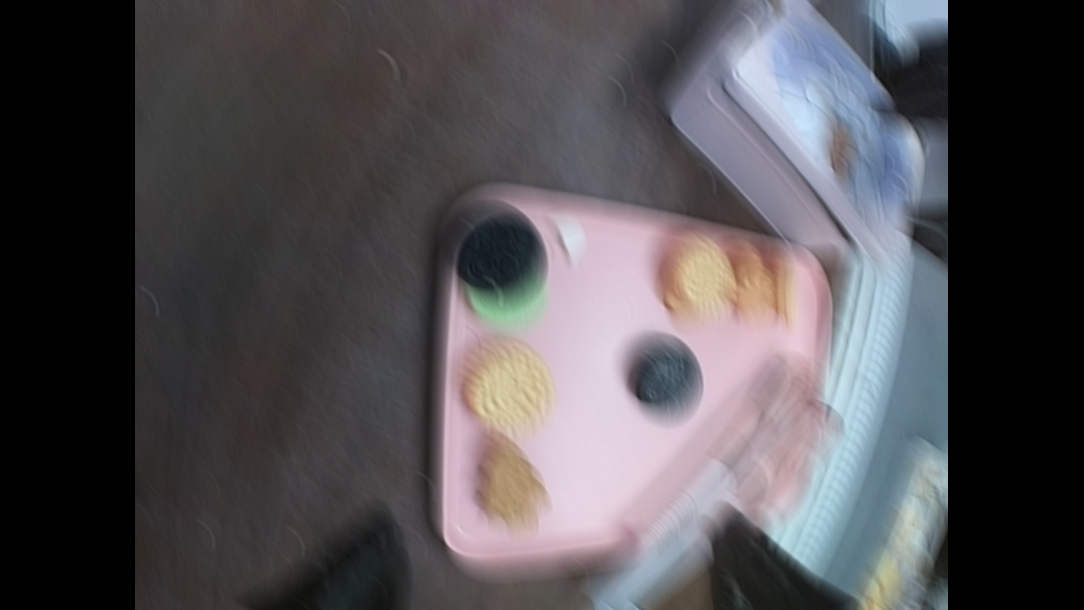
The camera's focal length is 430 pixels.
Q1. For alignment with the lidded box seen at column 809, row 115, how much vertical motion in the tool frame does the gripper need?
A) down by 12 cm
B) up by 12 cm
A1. B)

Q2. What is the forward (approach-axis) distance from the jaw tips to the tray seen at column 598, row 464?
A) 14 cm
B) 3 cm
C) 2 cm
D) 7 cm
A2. A)

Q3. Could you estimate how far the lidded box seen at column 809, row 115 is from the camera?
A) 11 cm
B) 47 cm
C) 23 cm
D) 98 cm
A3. C)

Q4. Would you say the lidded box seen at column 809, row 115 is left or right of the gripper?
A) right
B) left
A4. A)

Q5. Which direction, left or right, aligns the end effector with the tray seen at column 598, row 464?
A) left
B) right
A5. B)

